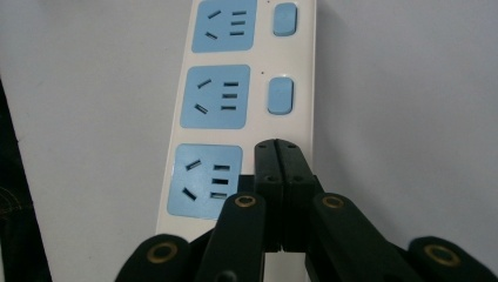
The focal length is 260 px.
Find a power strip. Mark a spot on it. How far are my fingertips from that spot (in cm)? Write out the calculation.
Where the fingertips would meet: at (268, 155), depth ≈ 11.2 cm
Power strip: at (217, 100), depth ≈ 12.7 cm
Ahead = object depth − fingertip depth = 12.7 − 11.2 = 1.5 cm
Right of the fingertips ≈ -2.4 cm
Down from the fingertips ≈ -2.7 cm
Distance = √(ahead² + right² + down²) = √(1.5² + (-2.4)² + (-2.7)²) = 3.9 cm
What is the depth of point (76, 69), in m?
0.195
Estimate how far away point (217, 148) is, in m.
0.121
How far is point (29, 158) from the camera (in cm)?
18.5
